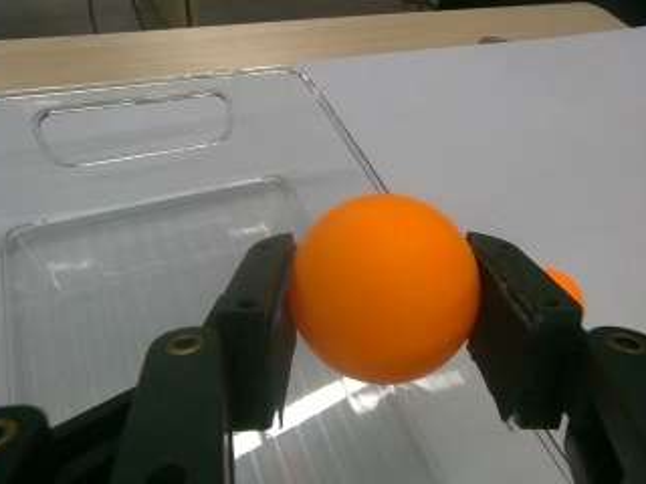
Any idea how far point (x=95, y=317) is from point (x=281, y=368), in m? Roughly 0.162m.
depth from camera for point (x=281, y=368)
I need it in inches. Roughly 3.1in.
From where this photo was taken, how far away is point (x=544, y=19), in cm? It's 54.0cm away.
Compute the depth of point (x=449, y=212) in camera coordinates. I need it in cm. Around 28.4cm.
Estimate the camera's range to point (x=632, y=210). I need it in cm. Around 31.4cm.
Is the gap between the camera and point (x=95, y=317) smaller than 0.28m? yes
